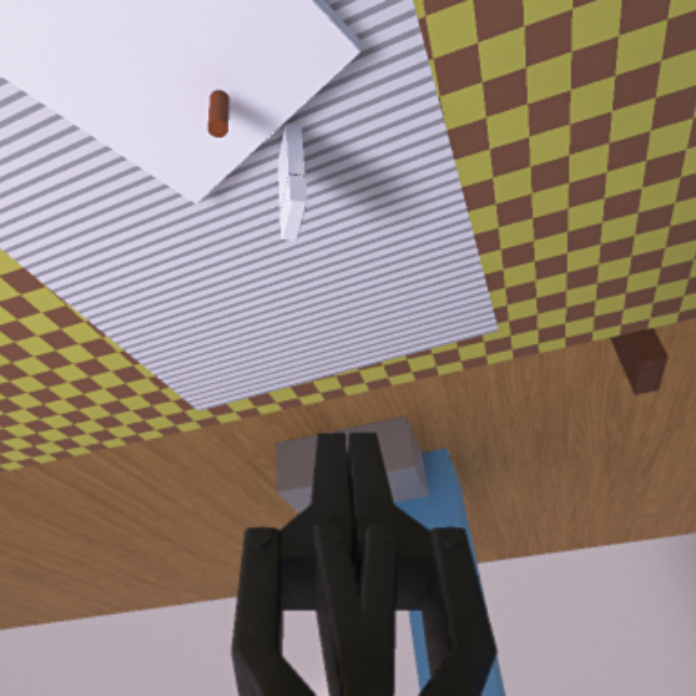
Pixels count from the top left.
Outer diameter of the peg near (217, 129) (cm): 1.0 cm
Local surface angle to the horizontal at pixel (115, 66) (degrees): 0°
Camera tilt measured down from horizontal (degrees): 35°
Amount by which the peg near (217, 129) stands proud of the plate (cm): 2.5 cm
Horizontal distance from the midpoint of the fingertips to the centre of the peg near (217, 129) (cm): 4.9 cm
